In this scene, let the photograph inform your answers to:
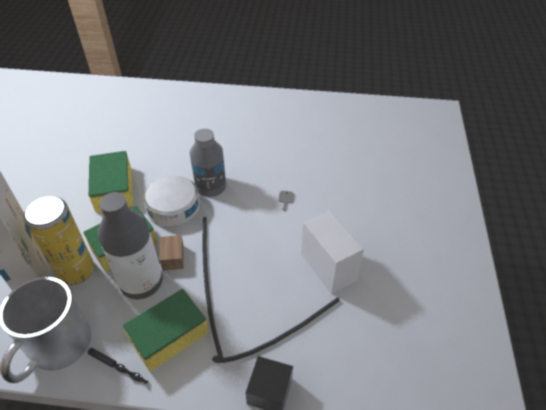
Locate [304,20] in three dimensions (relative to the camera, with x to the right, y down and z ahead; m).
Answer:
(0.160, -0.949, 2.530)

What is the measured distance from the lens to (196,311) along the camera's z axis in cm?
62.4

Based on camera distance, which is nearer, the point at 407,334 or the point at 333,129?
the point at 407,334

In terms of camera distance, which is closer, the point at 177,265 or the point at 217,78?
the point at 177,265

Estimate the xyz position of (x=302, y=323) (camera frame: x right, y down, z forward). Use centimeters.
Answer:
(3.9, 15.6, 64.8)

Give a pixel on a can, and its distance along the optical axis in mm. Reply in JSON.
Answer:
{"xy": [60, 239], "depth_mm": 621}

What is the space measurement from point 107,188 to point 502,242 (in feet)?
4.214

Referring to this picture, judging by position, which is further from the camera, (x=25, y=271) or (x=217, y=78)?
(x=217, y=78)

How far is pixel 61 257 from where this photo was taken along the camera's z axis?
2.110ft

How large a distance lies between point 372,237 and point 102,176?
43.4 cm

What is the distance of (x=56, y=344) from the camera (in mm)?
576

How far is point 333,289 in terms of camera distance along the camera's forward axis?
67.9 centimetres

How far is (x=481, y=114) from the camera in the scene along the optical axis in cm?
200.6

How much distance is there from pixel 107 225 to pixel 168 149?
0.327 metres

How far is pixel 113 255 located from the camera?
606 mm

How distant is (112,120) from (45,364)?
1.622 feet

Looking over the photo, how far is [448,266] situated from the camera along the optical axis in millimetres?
716

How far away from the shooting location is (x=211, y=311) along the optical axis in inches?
26.00
